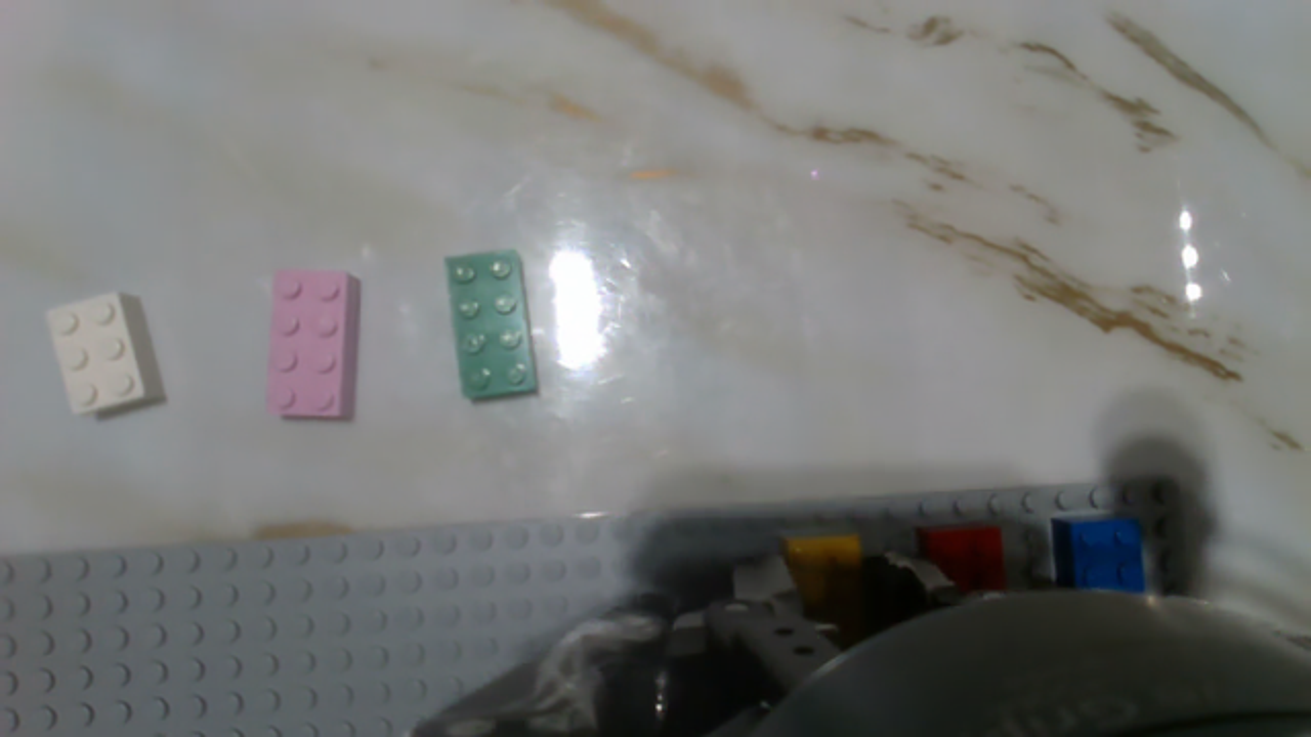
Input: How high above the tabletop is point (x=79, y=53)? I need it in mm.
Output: 0 millimetres
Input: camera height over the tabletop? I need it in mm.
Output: 216 millimetres
